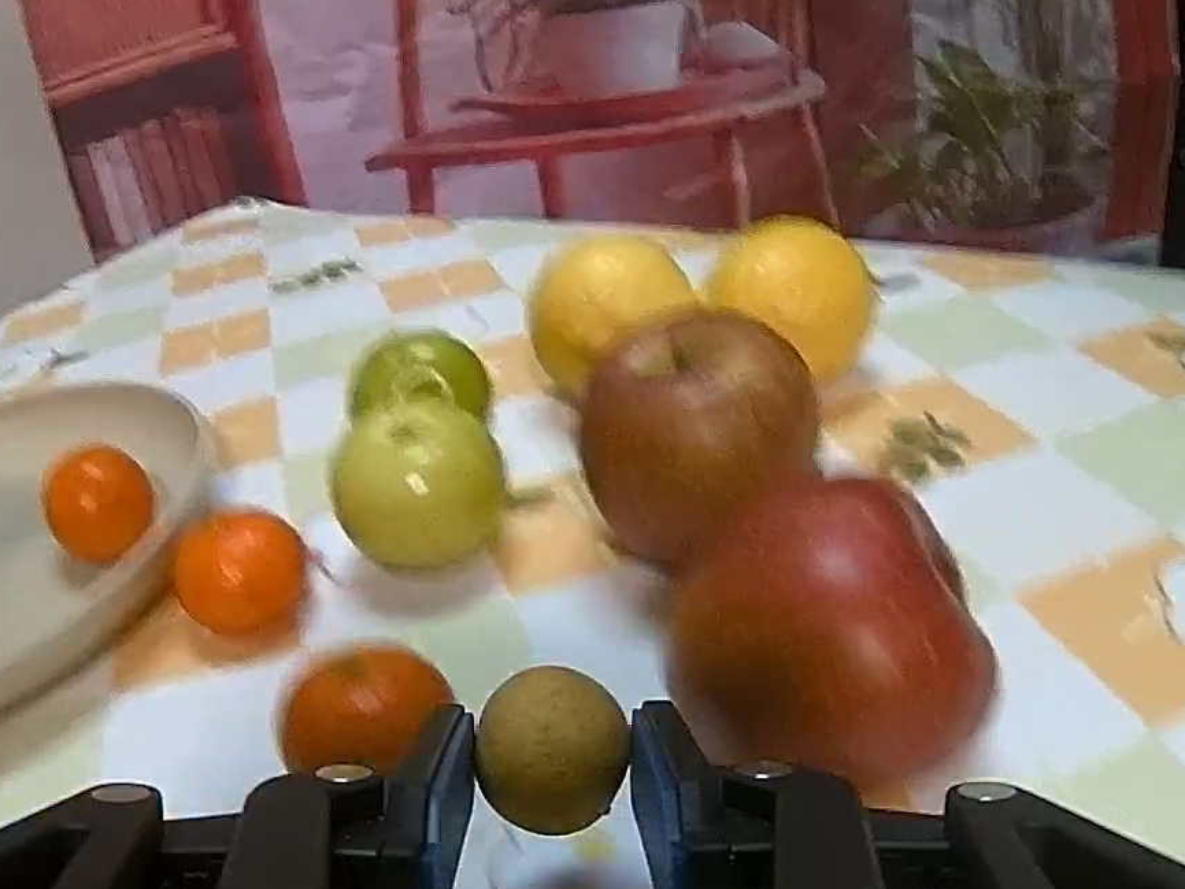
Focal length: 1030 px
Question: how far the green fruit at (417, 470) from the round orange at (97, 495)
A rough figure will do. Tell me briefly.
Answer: Just about 11 centimetres.

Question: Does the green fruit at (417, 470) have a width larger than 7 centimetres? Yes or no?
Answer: no

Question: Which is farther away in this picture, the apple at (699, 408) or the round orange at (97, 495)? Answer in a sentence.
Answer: The farther one is the round orange.

